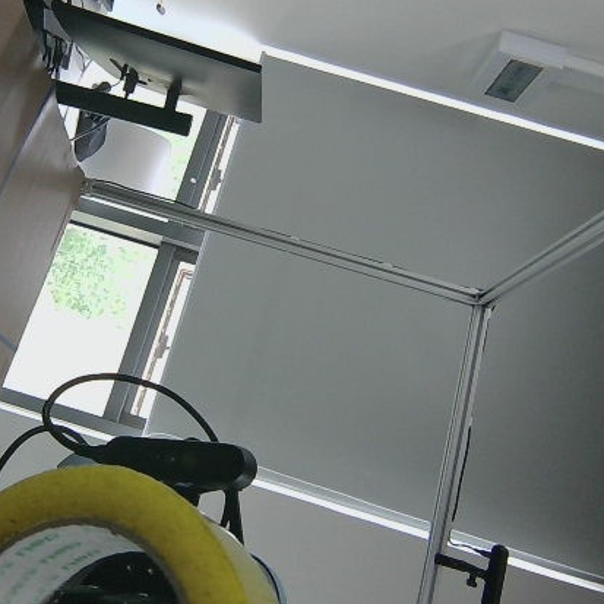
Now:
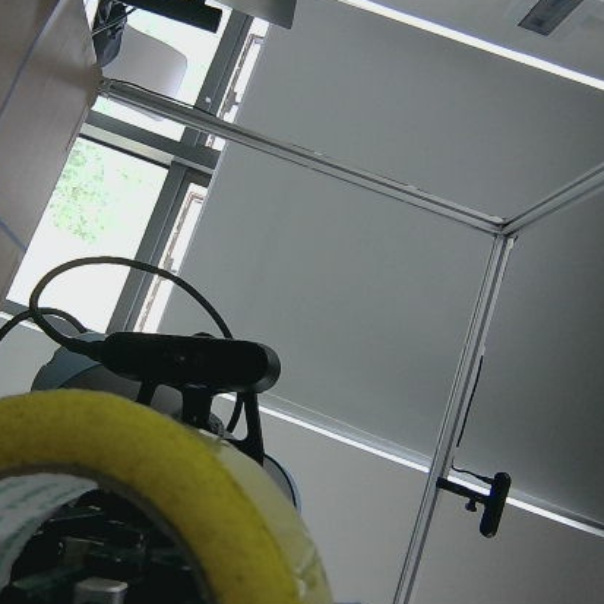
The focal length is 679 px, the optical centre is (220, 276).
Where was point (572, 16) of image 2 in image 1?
[535, 83]
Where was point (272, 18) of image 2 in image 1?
[242, 116]
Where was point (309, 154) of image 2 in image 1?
[286, 239]
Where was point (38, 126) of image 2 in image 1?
[23, 233]
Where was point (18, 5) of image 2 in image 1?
out of view
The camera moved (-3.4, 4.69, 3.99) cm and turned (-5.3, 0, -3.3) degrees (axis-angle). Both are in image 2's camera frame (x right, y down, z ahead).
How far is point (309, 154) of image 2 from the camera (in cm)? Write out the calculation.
In image 1: (286, 239)
Lens distortion: small
Without the rotation = (286, 239) rotated by (5.3, 0, 3.3) degrees = (290, 179)
Disparity in y = 179 - 154 = 25 px
Pixels from centre = 179 - 276 = -97 px
Depth = (focal length * move down - pixels from centre * move ahead) / disparity = (679 * 4.69 - (-97) * 3.99) / 25 = (3184.51 - (-387.03)) / 25 = 3571.54 / 25 = 142.9 cm
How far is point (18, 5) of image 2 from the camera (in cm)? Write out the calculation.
In image 1: out of view, so can't triangulate
Depth: about 92.1 cm
